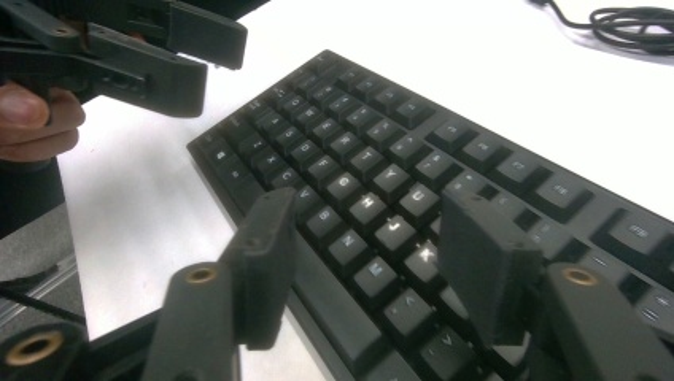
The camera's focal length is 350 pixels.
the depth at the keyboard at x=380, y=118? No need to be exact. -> 20 centimeters
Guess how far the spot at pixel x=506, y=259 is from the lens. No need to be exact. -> 7 centimeters
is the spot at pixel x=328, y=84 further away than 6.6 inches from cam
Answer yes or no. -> Yes
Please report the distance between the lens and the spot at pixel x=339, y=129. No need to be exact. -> 20 centimeters
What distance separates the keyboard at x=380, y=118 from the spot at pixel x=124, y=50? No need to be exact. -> 13 centimeters
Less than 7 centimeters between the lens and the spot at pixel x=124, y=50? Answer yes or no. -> No
